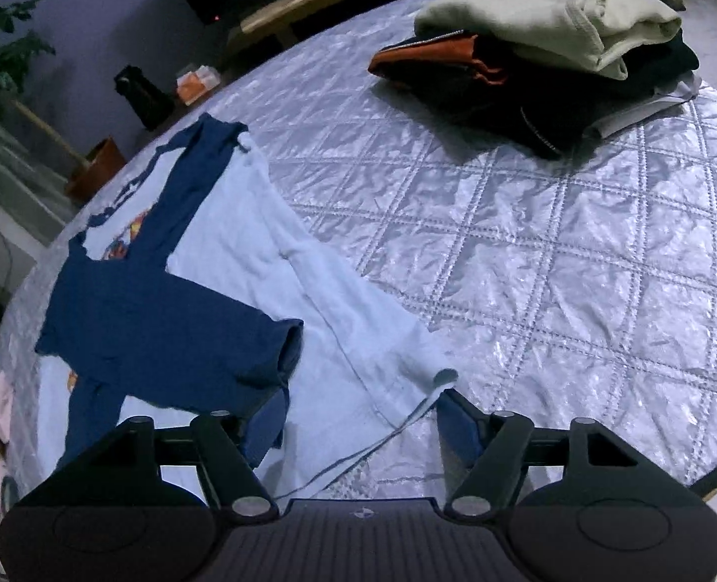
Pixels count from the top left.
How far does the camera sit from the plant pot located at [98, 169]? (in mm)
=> Approx. 906 millimetres.
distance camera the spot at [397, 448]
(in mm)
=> Approx. 161 millimetres.
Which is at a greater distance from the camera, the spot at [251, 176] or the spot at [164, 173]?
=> The spot at [164, 173].
